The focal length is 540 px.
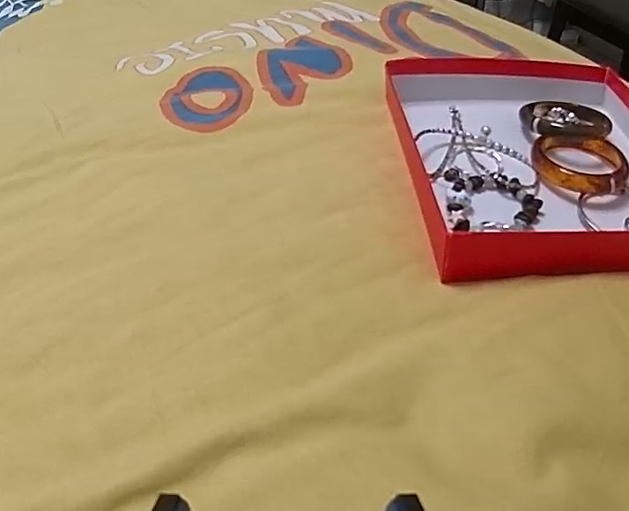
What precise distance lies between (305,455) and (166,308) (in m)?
0.118

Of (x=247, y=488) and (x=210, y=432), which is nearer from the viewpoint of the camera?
(x=247, y=488)

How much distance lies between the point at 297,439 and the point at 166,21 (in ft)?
2.084

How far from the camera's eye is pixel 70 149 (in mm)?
422

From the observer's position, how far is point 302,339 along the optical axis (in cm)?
26.9

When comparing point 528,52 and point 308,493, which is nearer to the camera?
point 308,493

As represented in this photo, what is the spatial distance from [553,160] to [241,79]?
276 millimetres

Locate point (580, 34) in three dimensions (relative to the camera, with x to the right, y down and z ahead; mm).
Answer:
(994, -886, 1773)

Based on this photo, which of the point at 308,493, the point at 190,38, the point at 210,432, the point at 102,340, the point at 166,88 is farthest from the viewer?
the point at 190,38

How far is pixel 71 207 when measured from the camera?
0.365m

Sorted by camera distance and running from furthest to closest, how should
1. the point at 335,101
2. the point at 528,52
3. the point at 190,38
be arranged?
1. the point at 190,38
2. the point at 528,52
3. the point at 335,101

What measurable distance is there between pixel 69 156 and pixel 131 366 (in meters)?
0.237

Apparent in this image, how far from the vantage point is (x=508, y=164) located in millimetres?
370

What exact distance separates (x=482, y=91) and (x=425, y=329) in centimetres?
25.3

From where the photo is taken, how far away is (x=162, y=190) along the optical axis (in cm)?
36.7

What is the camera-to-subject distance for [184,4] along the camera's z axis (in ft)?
2.413

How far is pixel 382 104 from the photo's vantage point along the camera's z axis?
0.432m

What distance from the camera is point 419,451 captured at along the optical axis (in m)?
0.216

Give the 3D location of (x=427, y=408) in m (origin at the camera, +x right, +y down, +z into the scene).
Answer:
(0.051, 0.067, 0.232)

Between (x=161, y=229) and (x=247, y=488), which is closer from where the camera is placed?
(x=247, y=488)

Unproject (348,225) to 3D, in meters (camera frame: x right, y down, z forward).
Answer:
(0.021, -0.019, 0.330)

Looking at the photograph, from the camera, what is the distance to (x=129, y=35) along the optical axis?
0.650m

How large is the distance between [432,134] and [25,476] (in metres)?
0.350
